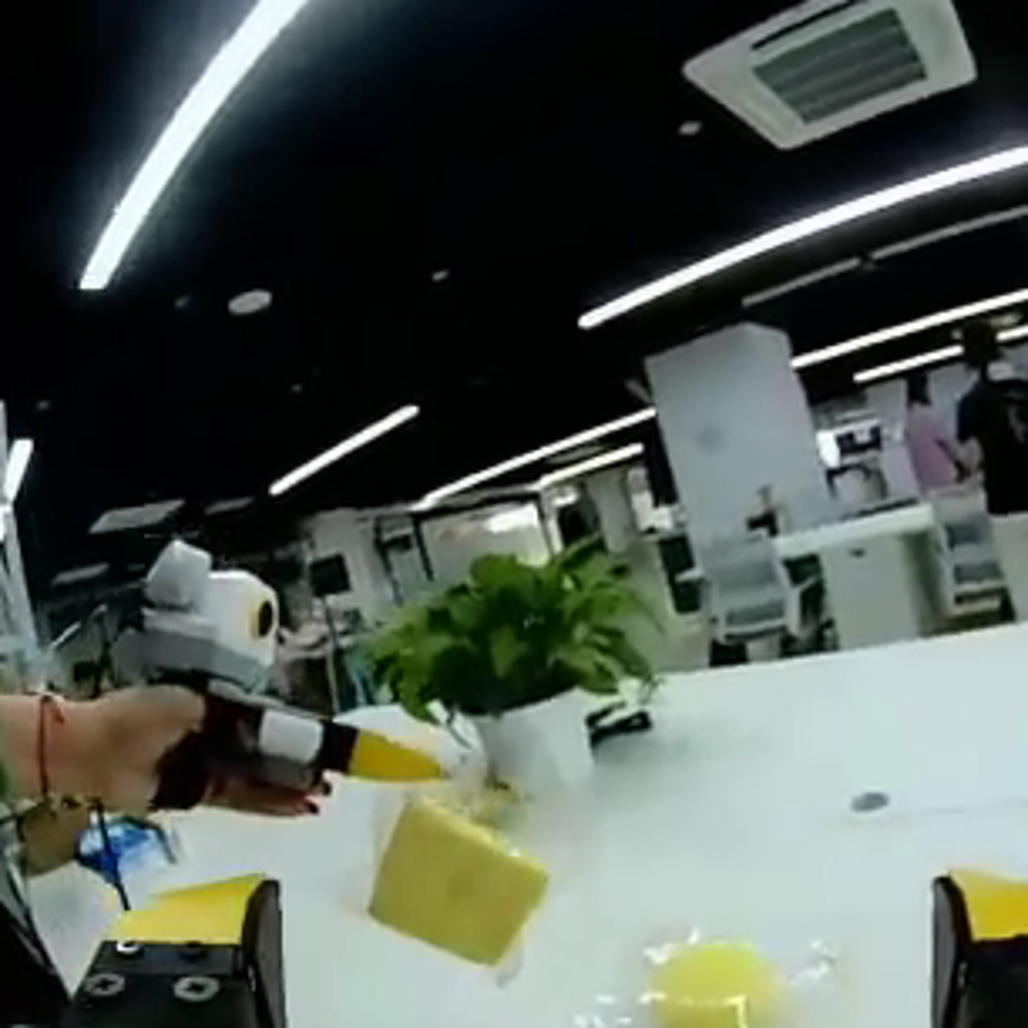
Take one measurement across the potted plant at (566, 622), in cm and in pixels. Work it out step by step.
True span ≈ 27.5 cm
Opposite edges: (471, 717), (619, 570)
Span in the image = √((619 − 471)² + (717 − 570)²) = 209 px
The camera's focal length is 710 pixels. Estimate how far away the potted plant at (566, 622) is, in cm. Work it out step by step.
Depth = focal length × true span / span in the image = 710 × 27.5 / 209 = 93.4 cm
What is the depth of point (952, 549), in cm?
299.9
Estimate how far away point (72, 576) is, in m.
4.671
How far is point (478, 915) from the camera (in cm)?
34.2
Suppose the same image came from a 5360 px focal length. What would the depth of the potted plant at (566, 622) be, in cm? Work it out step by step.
Depth = focal length × true span / span in the image = 5360 × 27.5 / 209 = 705.3 cm
